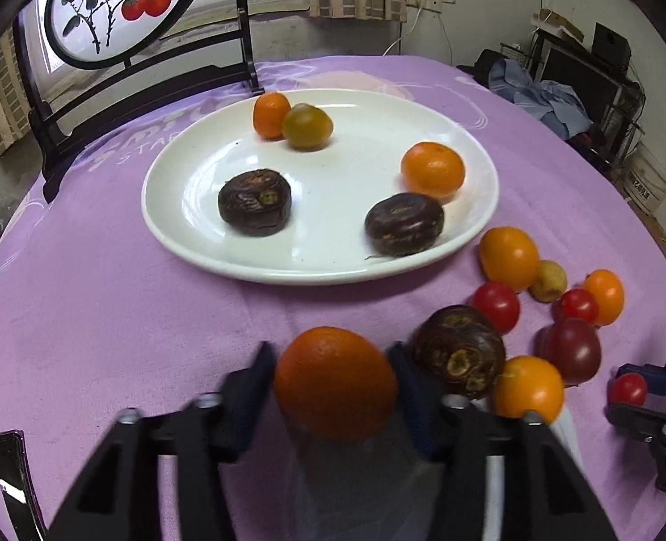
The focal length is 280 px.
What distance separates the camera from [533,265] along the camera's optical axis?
12.5 cm

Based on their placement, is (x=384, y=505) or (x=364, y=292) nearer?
(x=384, y=505)

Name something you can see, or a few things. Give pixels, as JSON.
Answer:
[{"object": "white plate", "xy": [192, 236]}, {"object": "black framed ornamental screen", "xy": [111, 26]}, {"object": "phone", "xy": [13, 478]}]

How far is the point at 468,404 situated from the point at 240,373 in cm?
7.8

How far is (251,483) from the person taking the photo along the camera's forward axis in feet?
0.283

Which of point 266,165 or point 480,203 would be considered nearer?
point 480,203

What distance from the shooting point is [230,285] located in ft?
0.465

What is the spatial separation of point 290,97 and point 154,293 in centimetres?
23.6

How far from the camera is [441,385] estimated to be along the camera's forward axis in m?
0.084

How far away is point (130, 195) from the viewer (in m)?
0.191

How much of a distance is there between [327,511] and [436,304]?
113 millimetres

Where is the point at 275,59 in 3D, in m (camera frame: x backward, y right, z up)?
(-0.760, -0.205, 0.762)

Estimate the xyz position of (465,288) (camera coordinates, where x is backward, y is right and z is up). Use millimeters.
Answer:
(-143, 75, -10)

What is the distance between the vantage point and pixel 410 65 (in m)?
0.399

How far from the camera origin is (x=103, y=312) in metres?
0.128

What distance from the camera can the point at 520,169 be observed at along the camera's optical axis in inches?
8.60

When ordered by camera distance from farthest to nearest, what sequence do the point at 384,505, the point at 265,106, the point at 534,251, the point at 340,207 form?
the point at 265,106 → the point at 340,207 → the point at 534,251 → the point at 384,505
